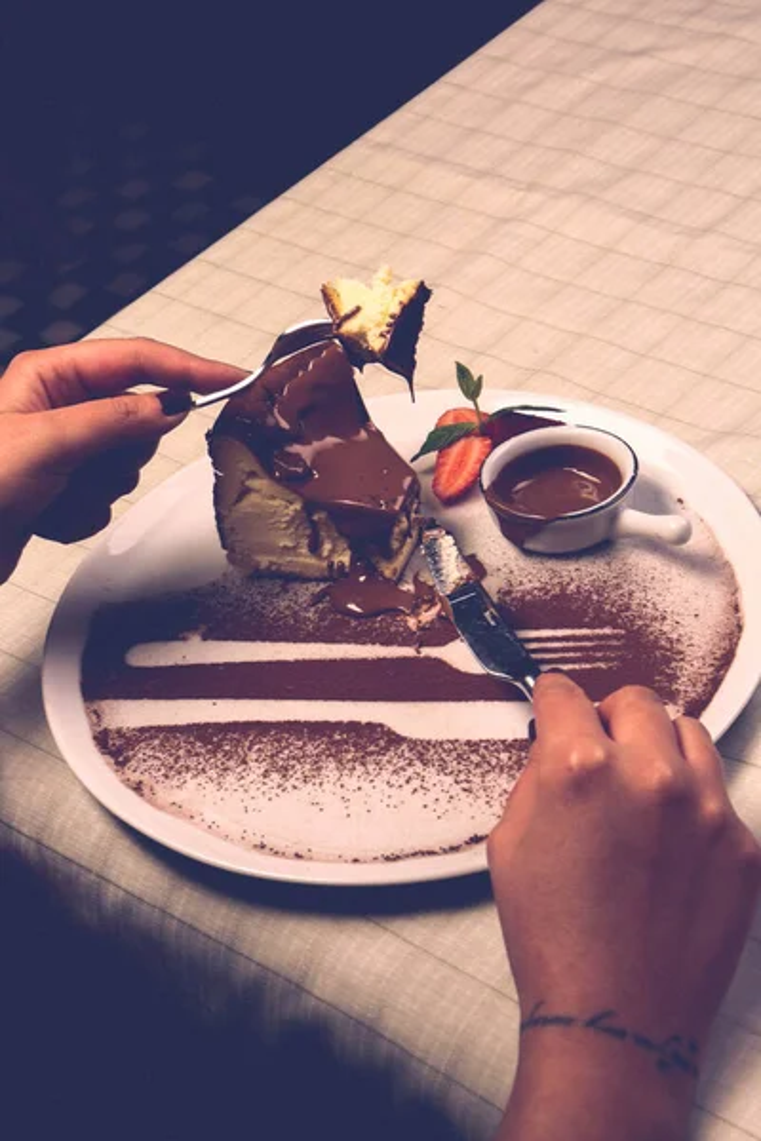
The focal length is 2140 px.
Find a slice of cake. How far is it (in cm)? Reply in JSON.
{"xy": [311, 474], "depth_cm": 85.4}
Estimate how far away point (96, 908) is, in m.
0.78
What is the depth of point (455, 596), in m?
0.82
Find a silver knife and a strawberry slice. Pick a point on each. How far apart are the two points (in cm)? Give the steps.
Silver knife: pixel (476, 613), depth ≈ 80.9 cm
Strawberry slice: pixel (459, 459), depth ≈ 87.9 cm
Gap across the image ≈ 6.2 cm
Depth gap = 87.9 − 80.9 = 7.0 cm
Distance = √(gap across the image² + depth gap²) = √(6.2² + 7.0²) = 9.4 cm
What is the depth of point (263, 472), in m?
0.86
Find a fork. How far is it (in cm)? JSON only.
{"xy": [273, 356], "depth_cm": 85.6}
